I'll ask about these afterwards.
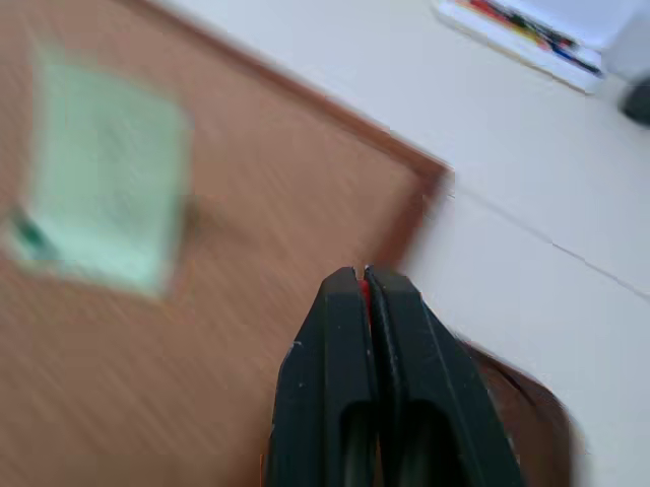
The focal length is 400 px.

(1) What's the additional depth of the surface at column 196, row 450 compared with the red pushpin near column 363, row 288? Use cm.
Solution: 3.0 centimetres
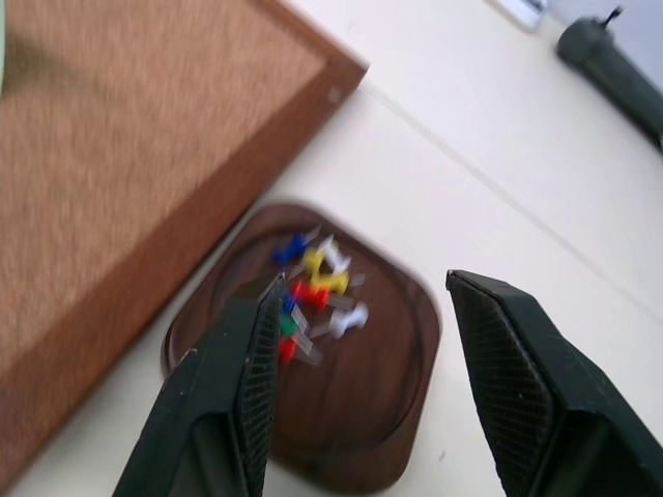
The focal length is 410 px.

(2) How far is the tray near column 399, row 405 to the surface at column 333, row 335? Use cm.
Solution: 3.8 centimetres
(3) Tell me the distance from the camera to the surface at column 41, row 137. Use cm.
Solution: 13.2 centimetres
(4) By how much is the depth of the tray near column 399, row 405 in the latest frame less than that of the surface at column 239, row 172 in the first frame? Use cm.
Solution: 2.7 centimetres
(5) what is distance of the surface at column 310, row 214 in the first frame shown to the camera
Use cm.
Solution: 18.4 centimetres
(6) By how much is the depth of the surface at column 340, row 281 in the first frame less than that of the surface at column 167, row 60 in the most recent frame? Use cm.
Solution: 8.8 centimetres
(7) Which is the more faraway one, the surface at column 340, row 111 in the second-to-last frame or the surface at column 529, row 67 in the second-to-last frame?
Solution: the surface at column 529, row 67 in the second-to-last frame
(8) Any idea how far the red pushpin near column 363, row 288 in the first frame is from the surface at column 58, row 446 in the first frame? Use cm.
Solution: 9.4 centimetres
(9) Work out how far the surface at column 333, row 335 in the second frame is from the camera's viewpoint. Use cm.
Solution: 16.1 centimetres
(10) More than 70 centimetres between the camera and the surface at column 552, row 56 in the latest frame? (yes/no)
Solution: no
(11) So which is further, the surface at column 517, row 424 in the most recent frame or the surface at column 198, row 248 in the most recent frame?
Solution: the surface at column 198, row 248 in the most recent frame
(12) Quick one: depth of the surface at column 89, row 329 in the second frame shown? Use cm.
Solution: 11.2 centimetres
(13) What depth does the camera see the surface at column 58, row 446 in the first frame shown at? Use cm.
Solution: 10.6 centimetres
